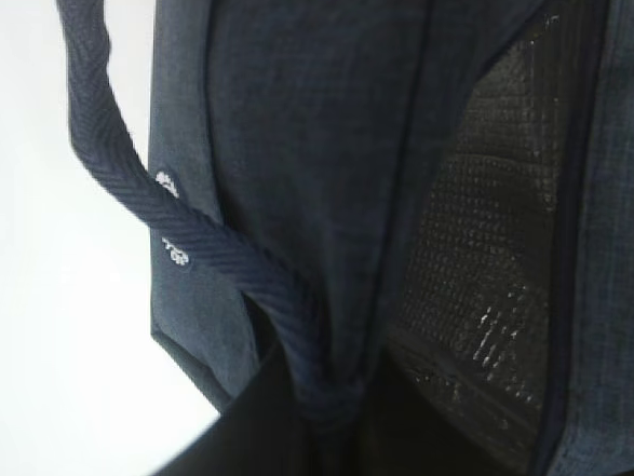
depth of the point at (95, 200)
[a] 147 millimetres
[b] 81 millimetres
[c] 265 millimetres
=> [c] 265 millimetres
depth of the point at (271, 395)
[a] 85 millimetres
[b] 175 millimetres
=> [a] 85 millimetres
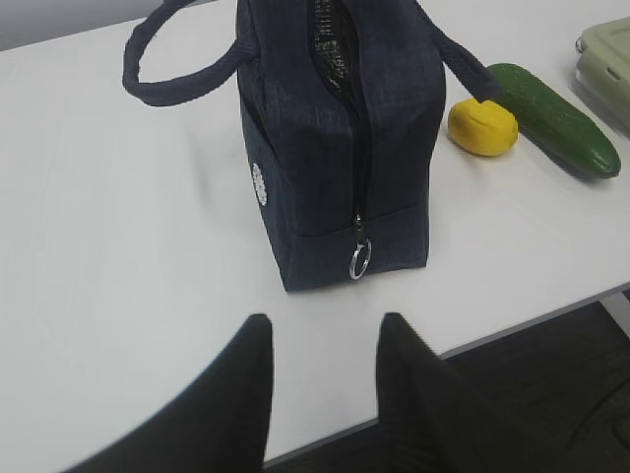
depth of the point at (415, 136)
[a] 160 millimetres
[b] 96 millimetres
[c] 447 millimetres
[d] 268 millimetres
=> [d] 268 millimetres
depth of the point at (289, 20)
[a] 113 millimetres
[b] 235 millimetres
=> [b] 235 millimetres
